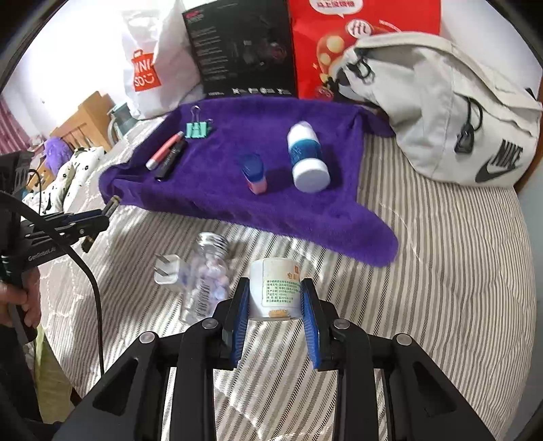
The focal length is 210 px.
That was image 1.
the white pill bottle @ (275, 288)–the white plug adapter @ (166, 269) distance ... 120 mm
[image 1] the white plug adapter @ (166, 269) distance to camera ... 167 mm
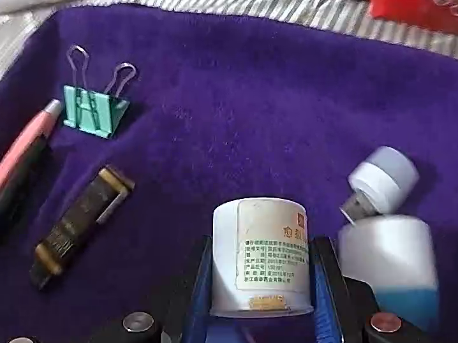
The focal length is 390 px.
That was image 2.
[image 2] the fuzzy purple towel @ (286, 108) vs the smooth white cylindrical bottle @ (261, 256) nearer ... the smooth white cylindrical bottle
